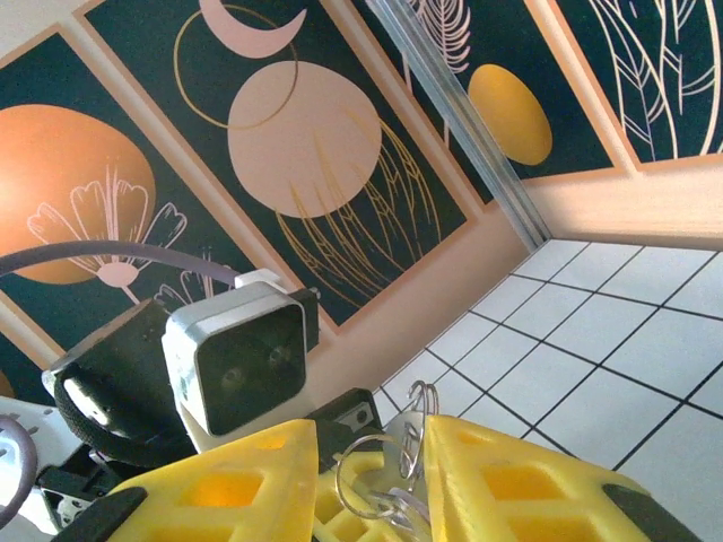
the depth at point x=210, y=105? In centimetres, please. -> Somewhere near 69.4 cm.
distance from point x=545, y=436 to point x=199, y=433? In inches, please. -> Looks like 15.9 in.
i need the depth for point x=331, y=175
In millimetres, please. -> 755 mm or so.
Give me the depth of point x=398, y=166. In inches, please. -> It's about 30.7 in away.
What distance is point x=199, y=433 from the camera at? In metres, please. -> Roughly 0.154 m from the viewpoint.
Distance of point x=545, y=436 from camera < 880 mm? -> Yes
